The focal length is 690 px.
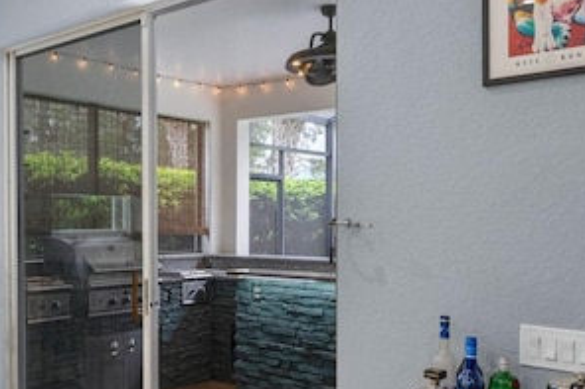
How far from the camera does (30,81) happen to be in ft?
12.8

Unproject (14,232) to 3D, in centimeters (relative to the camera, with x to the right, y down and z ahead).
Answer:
(-167, 23, 395)

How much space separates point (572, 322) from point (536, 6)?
92 cm

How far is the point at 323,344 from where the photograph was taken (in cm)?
384

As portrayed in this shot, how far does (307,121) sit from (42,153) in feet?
9.62

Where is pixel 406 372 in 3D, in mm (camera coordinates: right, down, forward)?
(369, 598, 2392)

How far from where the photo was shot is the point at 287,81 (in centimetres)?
606

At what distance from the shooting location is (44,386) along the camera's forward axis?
12.4 ft

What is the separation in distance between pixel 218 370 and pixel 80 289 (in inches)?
83.2

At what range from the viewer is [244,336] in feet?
13.6

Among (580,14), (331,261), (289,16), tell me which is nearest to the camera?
(580,14)

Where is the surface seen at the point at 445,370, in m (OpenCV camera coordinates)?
(0.46, 0.54, 2.20)

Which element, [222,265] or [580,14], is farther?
[222,265]

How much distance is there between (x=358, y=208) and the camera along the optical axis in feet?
8.21

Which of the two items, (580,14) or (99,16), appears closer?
(580,14)

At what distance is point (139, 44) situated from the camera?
3.36 meters

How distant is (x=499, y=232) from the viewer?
223cm

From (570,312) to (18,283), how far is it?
3015mm

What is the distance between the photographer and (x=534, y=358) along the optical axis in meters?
2.16

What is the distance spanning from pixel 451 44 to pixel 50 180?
2.39 m

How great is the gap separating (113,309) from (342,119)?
1.66 meters

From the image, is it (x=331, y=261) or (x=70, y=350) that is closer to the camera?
(x=70, y=350)

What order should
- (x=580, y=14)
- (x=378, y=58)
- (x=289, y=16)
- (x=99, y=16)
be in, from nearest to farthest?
(x=580, y=14) < (x=378, y=58) < (x=99, y=16) < (x=289, y=16)
